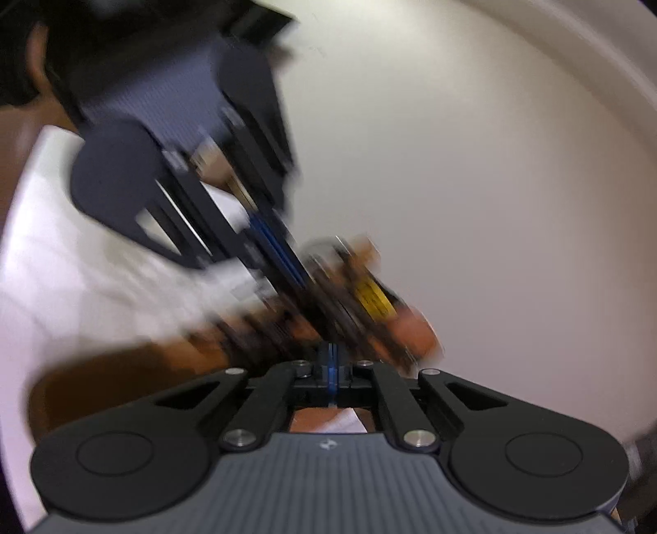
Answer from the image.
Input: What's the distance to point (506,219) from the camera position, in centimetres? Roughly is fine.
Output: about 147 centimetres
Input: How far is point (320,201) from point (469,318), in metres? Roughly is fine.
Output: about 1.17 metres
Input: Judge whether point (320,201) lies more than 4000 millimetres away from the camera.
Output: no
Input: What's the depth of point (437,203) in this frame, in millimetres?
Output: about 1646 millimetres
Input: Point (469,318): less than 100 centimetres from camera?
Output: no
